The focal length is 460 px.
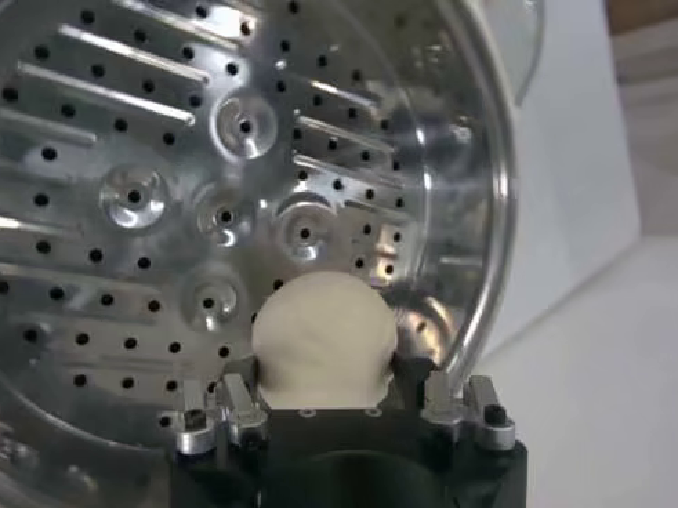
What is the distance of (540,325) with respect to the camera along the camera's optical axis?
610 millimetres

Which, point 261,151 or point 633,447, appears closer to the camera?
point 261,151

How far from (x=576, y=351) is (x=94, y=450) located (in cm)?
52.1

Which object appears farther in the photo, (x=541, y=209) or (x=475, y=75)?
(x=541, y=209)

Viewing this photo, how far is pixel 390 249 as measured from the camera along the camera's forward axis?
31.6 centimetres

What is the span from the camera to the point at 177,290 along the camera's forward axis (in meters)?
0.256

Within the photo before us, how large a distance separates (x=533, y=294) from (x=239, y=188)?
0.466 m

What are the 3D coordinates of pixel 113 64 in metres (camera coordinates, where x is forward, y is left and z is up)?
(0.222, 0.113, 0.095)

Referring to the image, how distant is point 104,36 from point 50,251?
111 millimetres

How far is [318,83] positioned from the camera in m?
0.276

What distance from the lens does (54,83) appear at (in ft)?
0.691

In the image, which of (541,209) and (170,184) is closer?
(170,184)

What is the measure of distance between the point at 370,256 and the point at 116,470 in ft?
0.646

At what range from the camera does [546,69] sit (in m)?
0.561

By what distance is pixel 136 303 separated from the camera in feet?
0.810

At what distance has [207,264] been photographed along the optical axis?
0.262 meters

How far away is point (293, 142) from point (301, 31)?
0.210 ft

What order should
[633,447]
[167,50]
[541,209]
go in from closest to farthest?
[167,50]
[633,447]
[541,209]

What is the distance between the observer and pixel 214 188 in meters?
0.256

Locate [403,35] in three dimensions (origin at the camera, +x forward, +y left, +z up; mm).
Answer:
(267, -37, 126)

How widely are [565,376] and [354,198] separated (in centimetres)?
37.4

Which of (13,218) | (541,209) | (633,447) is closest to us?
(13,218)

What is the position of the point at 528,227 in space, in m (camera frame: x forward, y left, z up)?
(0.578, -0.233, 0.033)
